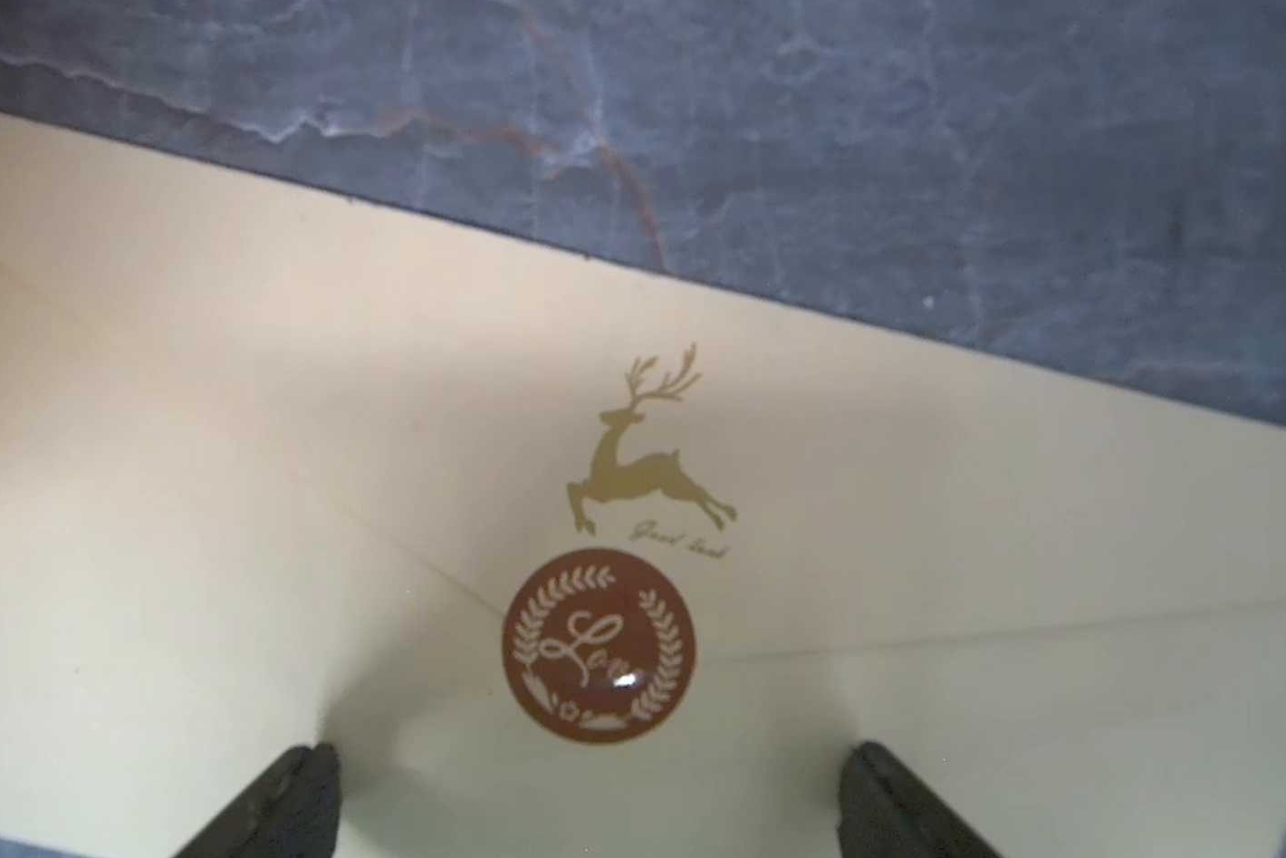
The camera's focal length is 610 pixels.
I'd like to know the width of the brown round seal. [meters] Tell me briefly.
Best guess: 0.030 metres.

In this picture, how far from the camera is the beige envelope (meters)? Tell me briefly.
Looks like 0.096 metres.

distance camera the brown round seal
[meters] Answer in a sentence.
The camera is 0.096 metres from the brown round seal.

